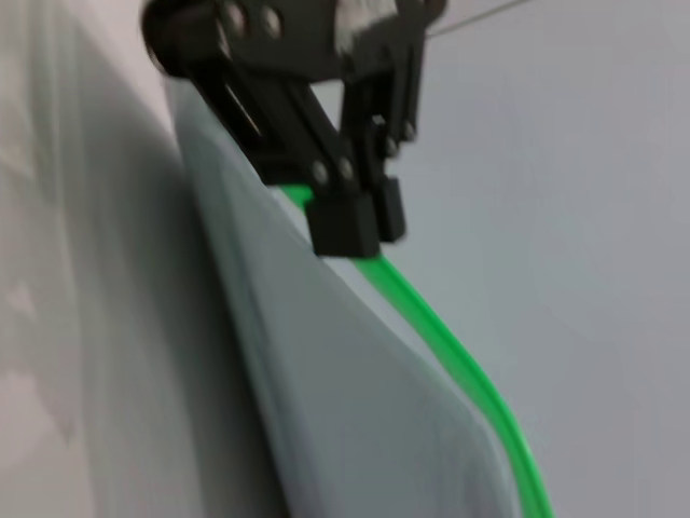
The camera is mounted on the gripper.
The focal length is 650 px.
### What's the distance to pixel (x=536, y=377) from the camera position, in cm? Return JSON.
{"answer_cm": 40.4}

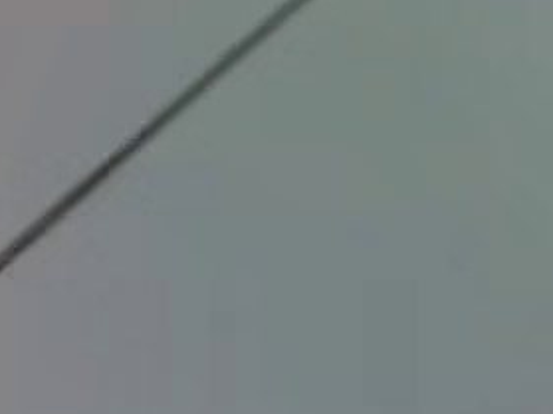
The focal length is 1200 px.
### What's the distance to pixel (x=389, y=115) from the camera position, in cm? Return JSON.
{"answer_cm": 40.5}

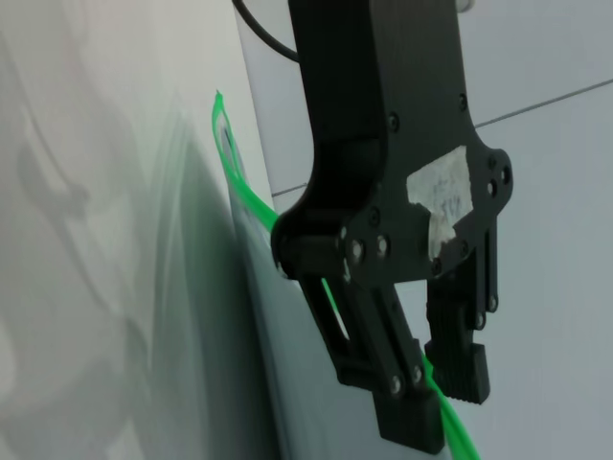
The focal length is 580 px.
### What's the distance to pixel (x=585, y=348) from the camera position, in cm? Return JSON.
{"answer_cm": 46.6}

